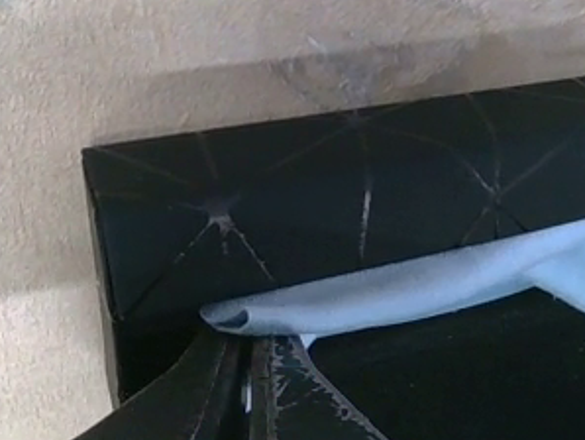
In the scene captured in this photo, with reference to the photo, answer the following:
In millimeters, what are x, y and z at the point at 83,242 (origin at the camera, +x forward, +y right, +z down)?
(152, -42, 4)

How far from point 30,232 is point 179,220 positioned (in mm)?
44

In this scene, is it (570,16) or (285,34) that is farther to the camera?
(570,16)

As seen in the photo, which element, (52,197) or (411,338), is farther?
(411,338)

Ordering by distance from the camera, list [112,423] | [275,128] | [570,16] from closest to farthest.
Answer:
[112,423], [275,128], [570,16]

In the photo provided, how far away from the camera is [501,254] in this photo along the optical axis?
0.16m

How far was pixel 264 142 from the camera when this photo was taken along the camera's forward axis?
138 mm

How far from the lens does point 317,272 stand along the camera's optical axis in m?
0.13

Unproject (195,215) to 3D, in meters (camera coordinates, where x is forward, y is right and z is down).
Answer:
(0.120, -0.015, -0.001)

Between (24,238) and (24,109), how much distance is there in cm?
2.6

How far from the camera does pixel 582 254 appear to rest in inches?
6.89

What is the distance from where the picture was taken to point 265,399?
0.09m

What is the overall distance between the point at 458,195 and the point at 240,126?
0.04 meters

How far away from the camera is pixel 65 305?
0.16 m

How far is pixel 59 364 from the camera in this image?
163 millimetres

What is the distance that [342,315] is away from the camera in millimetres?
145

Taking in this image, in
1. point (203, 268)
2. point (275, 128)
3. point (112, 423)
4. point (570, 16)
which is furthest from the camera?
point (570, 16)

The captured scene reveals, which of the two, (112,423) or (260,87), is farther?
(260,87)

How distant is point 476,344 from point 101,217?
4.04 inches

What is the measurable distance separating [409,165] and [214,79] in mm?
41

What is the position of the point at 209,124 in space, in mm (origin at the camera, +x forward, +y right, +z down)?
(150, -16, -19)

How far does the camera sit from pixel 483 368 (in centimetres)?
18.2

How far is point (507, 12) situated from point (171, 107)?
0.07m
